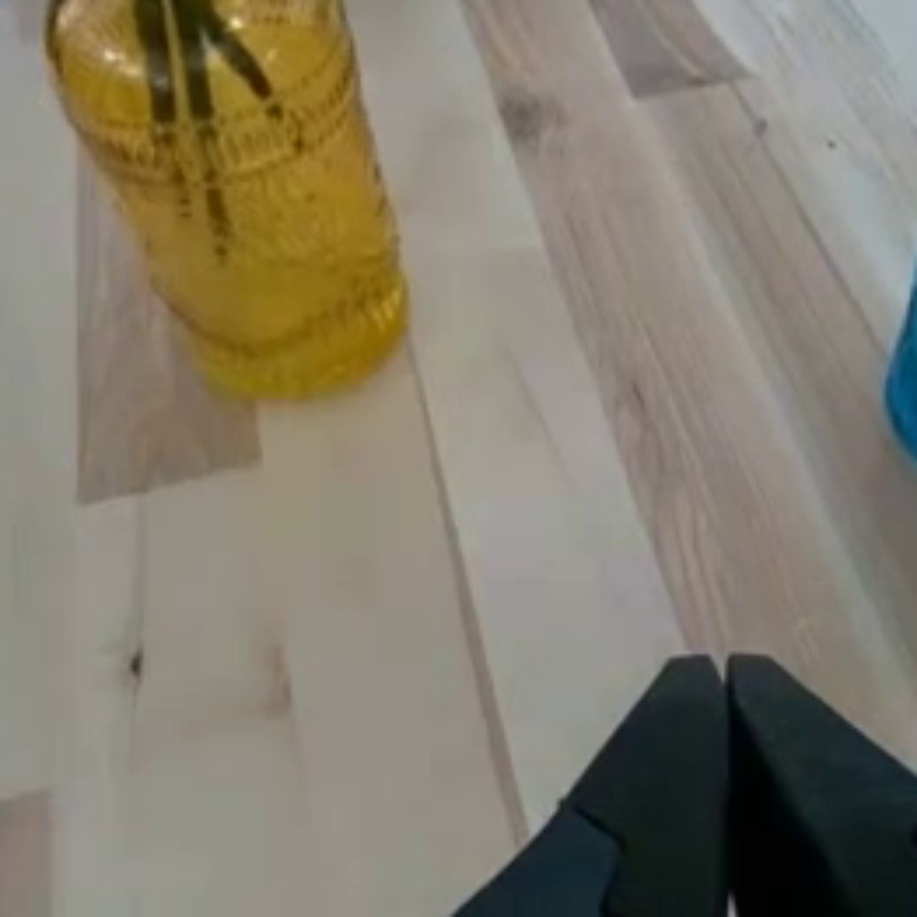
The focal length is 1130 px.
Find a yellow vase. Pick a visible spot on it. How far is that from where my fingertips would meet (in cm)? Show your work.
Where the fingertips would meet: at (724, 713), depth: about 10.9 cm
Yellow vase: at (197, 33), depth: about 23.2 cm
Forward = object depth - fingertip depth = 23.2 - 10.9 = 12.3 cm
Right of the fingertips: about -9.7 cm
Down from the fingertips: about -11.9 cm
Distance = sqrt(forward^2 + right^2 + down^2) = sqrt(12.3^2 + (-9.7)^2 + (-11.9)^2) = 19.7 cm
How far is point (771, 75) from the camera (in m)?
0.372
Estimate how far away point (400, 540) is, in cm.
27.4
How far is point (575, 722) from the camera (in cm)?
24.6
